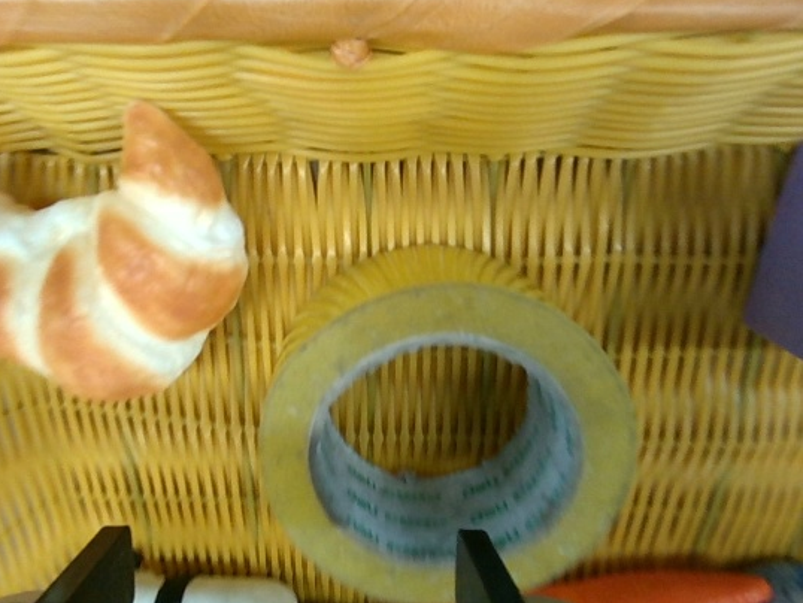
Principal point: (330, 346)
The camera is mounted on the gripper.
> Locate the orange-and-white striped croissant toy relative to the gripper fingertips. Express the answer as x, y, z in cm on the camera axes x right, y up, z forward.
[-5.9, 8.3, -0.4]
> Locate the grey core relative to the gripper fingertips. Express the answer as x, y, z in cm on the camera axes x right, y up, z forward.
[5.6, 3.3, 5.8]
